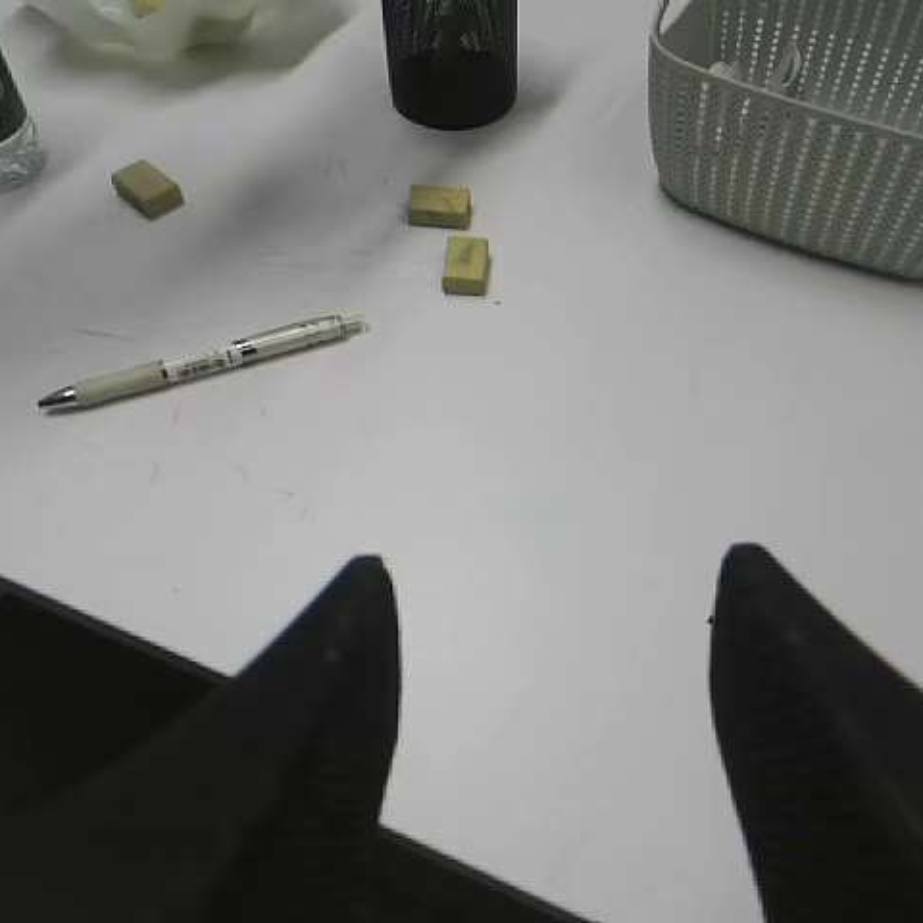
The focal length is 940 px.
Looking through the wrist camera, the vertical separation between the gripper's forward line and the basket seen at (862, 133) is fifteen millimetres up.
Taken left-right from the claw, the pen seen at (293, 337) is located one hundred nineteen millimetres to the left.
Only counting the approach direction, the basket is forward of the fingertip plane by three hundred forty-six millimetres.
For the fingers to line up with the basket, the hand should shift one hundred forty-five millimetres to the right.
